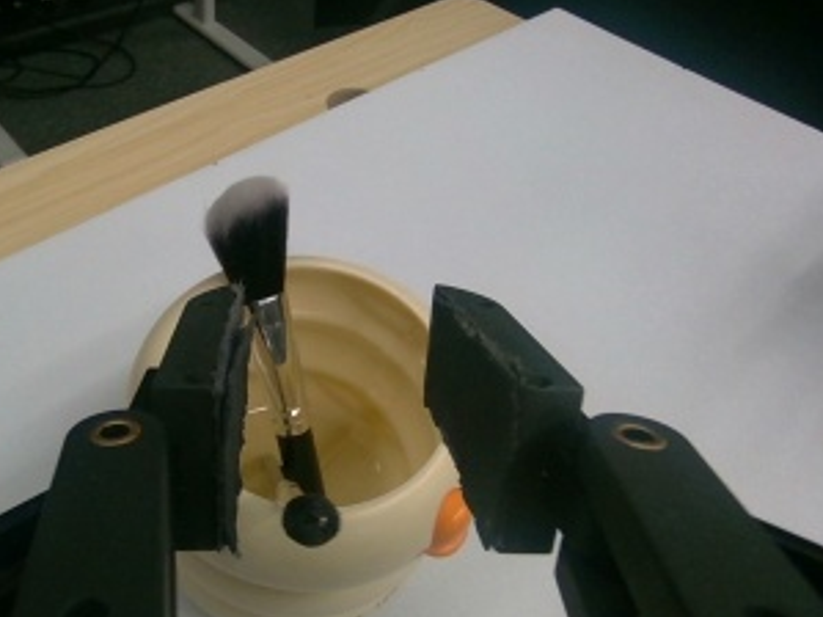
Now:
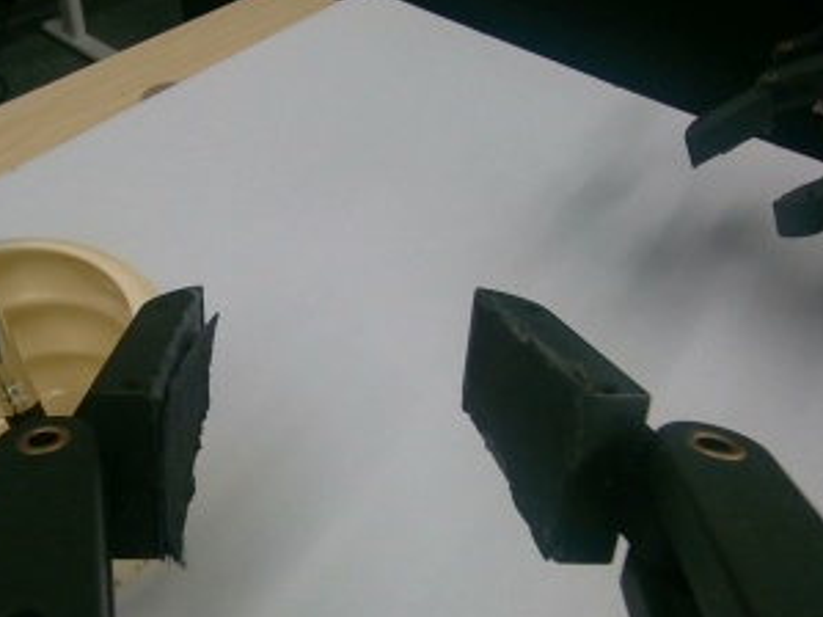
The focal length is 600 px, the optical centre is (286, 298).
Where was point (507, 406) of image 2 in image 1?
on the gripper
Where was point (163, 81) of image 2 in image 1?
[348, 86]
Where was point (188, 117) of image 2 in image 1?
[382, 128]
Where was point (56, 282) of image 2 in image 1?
[329, 302]
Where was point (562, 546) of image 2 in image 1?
on the gripper
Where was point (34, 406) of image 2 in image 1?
[306, 431]
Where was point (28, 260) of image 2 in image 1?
[315, 279]
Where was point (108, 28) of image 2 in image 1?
[234, 17]
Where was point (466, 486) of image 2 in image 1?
hidden
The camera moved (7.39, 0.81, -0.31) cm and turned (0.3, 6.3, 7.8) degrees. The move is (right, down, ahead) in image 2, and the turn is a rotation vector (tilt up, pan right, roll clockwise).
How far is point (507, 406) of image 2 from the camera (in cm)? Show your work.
Match in image 1: it moves with the camera, so can't triangulate
Estimated depth: about 8.8 cm
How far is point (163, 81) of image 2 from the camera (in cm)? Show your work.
Match in image 1: (348, 86)
Lens distortion: small
Corrected for the turn = (348, 86) rotated by (-0.3, -6.3, -7.8) degrees = (253, 88)
Parallax in x = 253 - 163 = 90 px
Pixels from centre = 253 - 286 = -33 px
Depth = (focal length * move right - pixels from centre * move ahead) / parallax = (600 * 7.39 - (-33) * (-0.31)) / 90 = (4434 - 10.23) / 90 = 4423.77 / 90 = 49.2 cm
